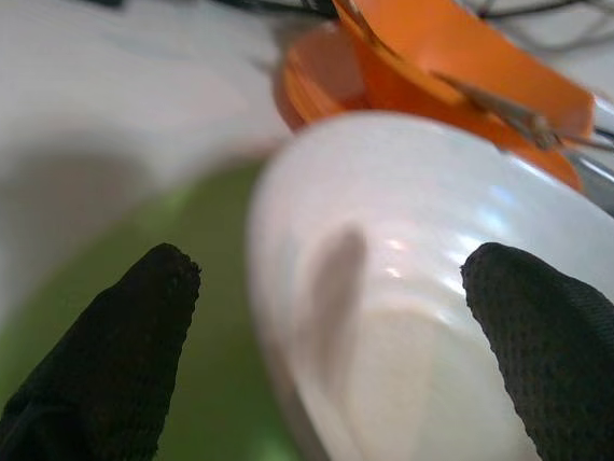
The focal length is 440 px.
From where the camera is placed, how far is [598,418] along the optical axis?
0.062 m

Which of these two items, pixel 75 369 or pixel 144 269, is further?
pixel 144 269

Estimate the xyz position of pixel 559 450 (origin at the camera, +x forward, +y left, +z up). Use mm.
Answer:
(69, -40, -35)

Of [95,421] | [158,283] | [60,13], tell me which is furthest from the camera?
[60,13]

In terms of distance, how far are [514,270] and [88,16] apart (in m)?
0.294

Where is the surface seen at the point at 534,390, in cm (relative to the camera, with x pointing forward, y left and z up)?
(7.6, -3.9, -2.8)

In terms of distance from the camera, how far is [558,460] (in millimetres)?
69

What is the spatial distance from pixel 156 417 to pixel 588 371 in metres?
0.069

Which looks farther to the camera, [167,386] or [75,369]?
[167,386]

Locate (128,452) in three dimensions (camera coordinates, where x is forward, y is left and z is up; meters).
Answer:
(0.064, 0.027, -0.034)

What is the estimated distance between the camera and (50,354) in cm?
6.4

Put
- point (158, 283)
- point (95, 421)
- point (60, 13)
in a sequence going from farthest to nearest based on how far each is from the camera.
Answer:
point (60, 13) → point (158, 283) → point (95, 421)

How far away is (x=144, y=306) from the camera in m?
0.073

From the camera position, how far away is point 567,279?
0.258ft

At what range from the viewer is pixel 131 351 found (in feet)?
0.216

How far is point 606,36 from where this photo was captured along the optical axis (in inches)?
15.89

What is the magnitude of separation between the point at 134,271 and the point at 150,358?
0.021 m

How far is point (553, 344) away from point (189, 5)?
33.5 centimetres

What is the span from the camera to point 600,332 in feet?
0.217

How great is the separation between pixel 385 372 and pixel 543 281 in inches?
3.02

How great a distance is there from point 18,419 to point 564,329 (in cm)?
8.1

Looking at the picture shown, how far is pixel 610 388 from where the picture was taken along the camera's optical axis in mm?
61

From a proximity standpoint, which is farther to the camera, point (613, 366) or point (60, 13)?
point (60, 13)
